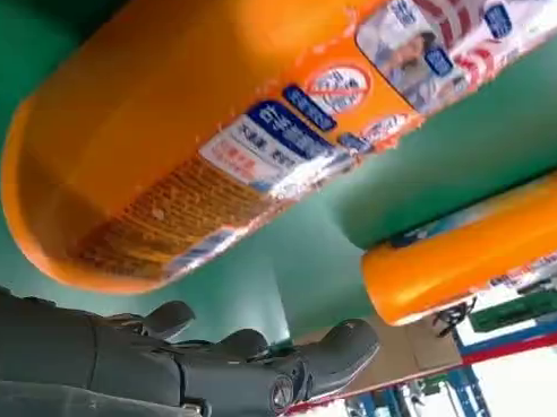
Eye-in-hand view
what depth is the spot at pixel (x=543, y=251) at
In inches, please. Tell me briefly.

15.6 inches.

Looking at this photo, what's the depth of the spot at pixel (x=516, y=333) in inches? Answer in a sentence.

I'd say 89.6 inches.

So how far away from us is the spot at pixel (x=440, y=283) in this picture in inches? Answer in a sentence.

Its depth is about 16.7 inches.

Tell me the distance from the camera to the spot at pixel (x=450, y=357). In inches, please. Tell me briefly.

32.8 inches, roughly.

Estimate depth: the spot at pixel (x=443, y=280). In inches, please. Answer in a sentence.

It's roughly 16.7 inches from the lens.

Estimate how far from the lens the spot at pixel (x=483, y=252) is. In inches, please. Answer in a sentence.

It's roughly 16.0 inches from the lens.

